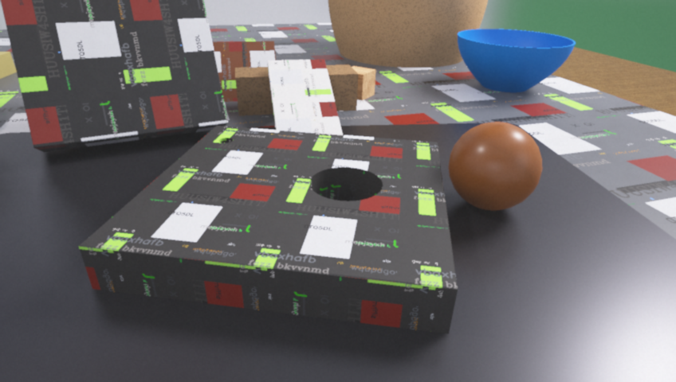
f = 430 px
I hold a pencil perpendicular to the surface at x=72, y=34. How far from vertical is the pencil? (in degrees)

62

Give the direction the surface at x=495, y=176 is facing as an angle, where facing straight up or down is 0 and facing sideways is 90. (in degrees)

77

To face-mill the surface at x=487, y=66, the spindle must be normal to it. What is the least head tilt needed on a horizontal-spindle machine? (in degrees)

31

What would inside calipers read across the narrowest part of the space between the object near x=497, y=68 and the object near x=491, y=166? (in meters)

0.23

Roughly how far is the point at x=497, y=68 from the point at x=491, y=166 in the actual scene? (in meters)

0.30

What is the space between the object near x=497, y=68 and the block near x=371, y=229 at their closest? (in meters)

0.23

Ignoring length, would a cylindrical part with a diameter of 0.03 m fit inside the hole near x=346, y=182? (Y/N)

Y

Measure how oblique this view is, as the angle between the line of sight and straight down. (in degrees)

61

